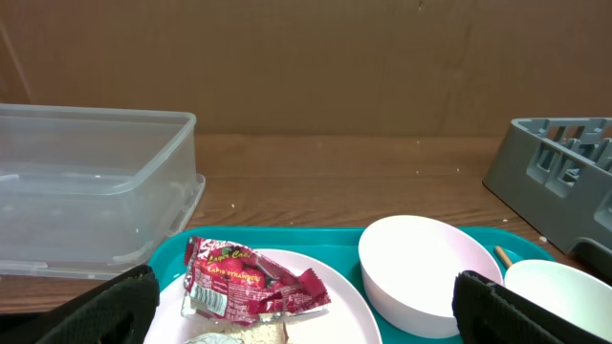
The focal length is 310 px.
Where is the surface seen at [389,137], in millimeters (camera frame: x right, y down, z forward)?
(167, -73, 629)

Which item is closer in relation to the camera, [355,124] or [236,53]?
[236,53]

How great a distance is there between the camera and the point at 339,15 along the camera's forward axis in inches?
20.56

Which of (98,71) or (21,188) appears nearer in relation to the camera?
(21,188)

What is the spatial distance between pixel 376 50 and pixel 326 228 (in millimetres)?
363

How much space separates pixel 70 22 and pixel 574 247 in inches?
30.51

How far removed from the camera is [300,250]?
33.6 cm

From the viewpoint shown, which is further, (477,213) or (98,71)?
(98,71)

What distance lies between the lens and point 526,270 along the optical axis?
0.710 feet

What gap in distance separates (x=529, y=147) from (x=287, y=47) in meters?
0.399

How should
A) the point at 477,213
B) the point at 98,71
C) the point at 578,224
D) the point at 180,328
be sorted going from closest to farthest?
the point at 180,328
the point at 578,224
the point at 477,213
the point at 98,71

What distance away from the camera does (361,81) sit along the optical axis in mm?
580

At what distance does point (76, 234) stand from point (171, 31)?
1.238ft

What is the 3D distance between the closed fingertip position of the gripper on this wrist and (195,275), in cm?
17.6

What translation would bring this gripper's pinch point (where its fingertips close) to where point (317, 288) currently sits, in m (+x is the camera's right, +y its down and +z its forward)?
(0.010, 0.064, 0.167)

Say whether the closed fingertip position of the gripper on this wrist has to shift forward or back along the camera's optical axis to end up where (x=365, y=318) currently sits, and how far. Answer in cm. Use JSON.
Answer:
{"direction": "forward", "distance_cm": 15.6}

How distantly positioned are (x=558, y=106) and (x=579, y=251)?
42.8cm

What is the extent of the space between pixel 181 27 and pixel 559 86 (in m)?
0.724

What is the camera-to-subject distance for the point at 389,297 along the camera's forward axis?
0.237 metres

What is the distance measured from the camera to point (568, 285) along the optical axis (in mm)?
214

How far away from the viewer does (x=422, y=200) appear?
0.437m

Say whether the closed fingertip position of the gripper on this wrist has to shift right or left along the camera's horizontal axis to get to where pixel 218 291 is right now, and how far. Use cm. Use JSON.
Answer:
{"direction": "left", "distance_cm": 7.0}

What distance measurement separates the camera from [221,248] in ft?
0.885

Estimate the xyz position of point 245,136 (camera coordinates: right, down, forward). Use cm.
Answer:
(-12.0, -7.2, 60.5)

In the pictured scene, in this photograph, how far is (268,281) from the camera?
0.916ft

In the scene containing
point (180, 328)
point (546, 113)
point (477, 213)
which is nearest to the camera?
point (180, 328)

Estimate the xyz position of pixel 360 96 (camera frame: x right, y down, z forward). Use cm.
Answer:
(10.3, -14.7, 59.3)
